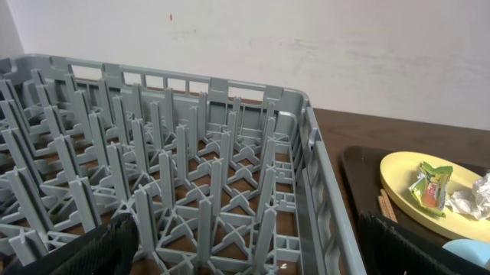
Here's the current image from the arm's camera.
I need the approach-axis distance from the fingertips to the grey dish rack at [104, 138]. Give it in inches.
About 8.5 inches
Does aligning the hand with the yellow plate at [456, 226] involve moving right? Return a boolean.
True
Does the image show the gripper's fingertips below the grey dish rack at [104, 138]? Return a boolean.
True
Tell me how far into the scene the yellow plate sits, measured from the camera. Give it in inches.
About 12.8 inches
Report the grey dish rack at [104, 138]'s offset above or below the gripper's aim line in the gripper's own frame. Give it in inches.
Down by 2.7 inches
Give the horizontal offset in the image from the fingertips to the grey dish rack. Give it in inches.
Left by 7.3 inches
